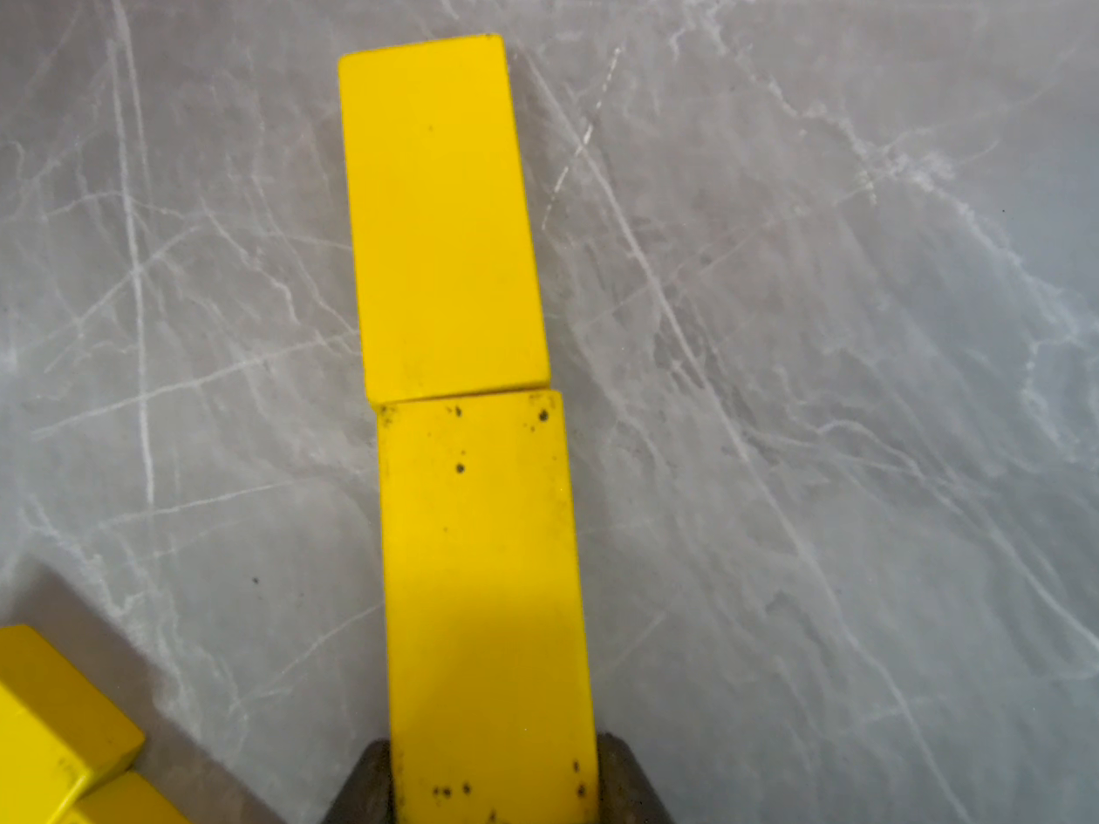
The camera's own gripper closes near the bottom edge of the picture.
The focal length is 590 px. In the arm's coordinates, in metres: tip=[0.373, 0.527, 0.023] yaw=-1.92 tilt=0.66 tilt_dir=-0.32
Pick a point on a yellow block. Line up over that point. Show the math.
Yellow block: pixel (440, 221)
Going straight down, the gripper lands at: (503, 774)
Error right in the picture ≈ -0.011 m
Error up in the picture ≈ 0.085 m
Picture right, in the arm's axes = (cos(yaw), sin(yaw)) = (cos(-1.92), sin(-1.92)) = (-0.342, -0.940)
Picture up, in the arm's axes = (-sin(yaw), cos(yaw)) = (0.940, -0.342)
Move = error right × picture right + error up × picture up = -0.011 × (-0.342, -0.940) + 0.085 × (0.940, -0.342) = (0.084, -0.019) m
Goal = tip + move = (0.373, 0.527) + (0.084, -0.019) = (0.457, 0.508) m
Distance to move = √(0.084² + (-0.019)²) = 0.086 m
Lined up before the move (within 0.02 m)? 0.086 ≥ 0.02, so no
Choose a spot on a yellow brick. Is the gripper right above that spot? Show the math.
Yellow brick: pixel (492, 704)
Going straight down, the gripper lands at: (503, 774)
Error right in the picture ≈ -0.001 m
Error up in the picture ≈ 0.011 m
Picture right, in the arm's axes = (cos(yaw), sin(yaw)) = (cos(-1.92), sin(-1.92)) = (-0.342, -0.940)
Picture up, in the arm's axes = (-sin(yaw), cos(yaw)) = (0.940, -0.342)
Move = error right × picture right + error up × picture up = -0.001 × (-0.342, -0.940) + 0.011 × (0.940, -0.342) = (0.011, -0.003) m
Goal = tip + move = (0.373, 0.527) + (0.011, -0.003) = (0.384, 0.524) m
Distance to move = √(0.011² + (-0.003)²) = 0.011 m
Lined up (within 0.02 m)? 0.011 < 0.02, so yes
